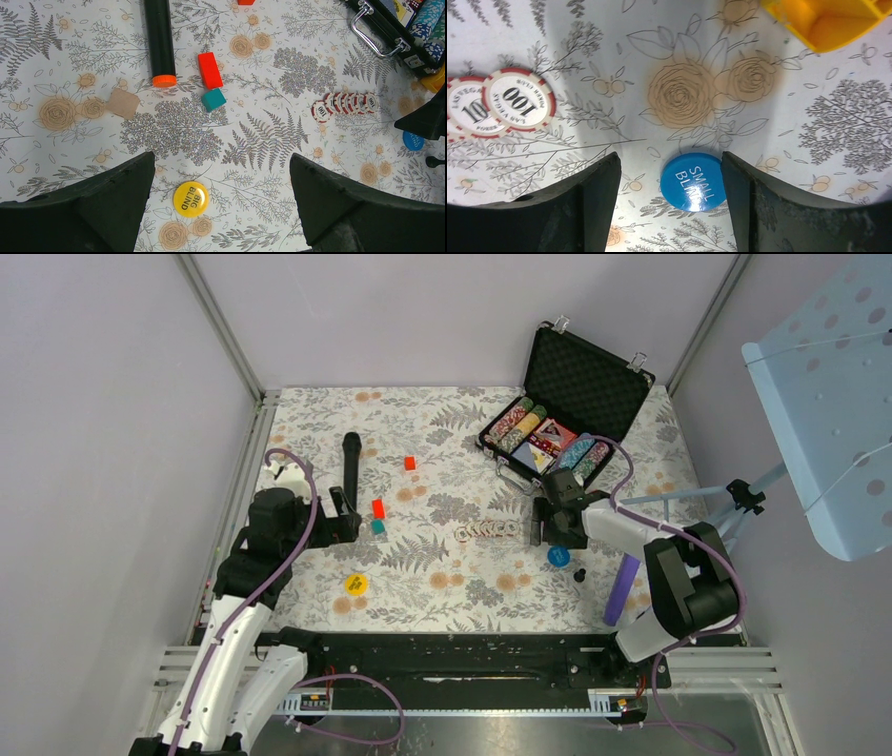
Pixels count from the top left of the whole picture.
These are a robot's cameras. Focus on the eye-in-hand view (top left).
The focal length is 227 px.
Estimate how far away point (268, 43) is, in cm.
38.5
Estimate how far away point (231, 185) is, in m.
0.340
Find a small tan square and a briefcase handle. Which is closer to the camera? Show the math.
Small tan square: pixel (122, 103), depth ~ 28.5 cm
Briefcase handle: pixel (373, 37), depth ~ 45.5 cm
Depths: 28.5 < 45.5
Closer: small tan square
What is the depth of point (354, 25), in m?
0.431
